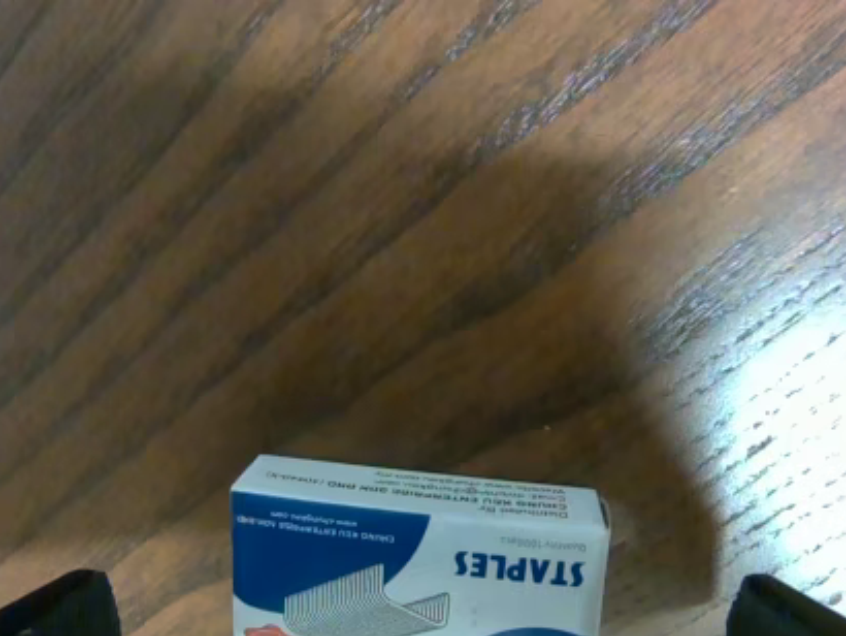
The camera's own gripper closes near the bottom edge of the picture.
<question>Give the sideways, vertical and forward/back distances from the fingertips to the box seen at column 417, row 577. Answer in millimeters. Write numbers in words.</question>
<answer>Right by one millimetre, up by eight millimetres, back by two millimetres</answer>
